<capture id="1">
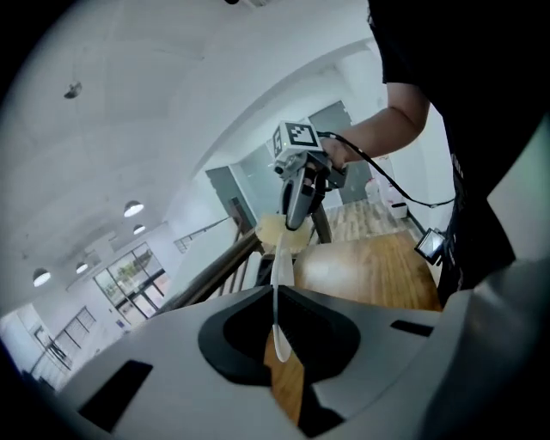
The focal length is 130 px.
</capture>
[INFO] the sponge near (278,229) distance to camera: 0.22 m
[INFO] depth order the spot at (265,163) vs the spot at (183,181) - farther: the spot at (265,163)
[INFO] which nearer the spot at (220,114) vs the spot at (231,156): the spot at (220,114)
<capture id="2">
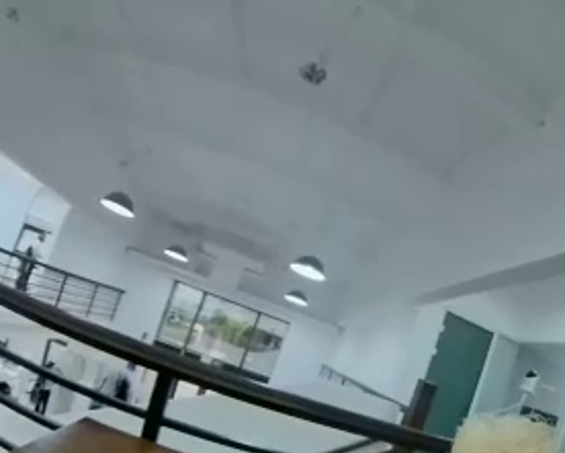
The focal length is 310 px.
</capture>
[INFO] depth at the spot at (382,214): 4.76 m
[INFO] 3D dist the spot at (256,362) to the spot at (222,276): 2.11 m
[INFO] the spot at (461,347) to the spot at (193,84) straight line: 5.01 m
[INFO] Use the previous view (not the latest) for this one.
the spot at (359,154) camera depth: 0.22 m
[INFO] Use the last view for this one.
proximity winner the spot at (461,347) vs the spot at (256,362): the spot at (461,347)
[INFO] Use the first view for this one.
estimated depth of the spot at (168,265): 4.14 m
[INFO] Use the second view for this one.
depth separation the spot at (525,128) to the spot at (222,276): 4.93 m
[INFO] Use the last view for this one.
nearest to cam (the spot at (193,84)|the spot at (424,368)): the spot at (424,368)
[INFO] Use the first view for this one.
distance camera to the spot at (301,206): 0.21 m
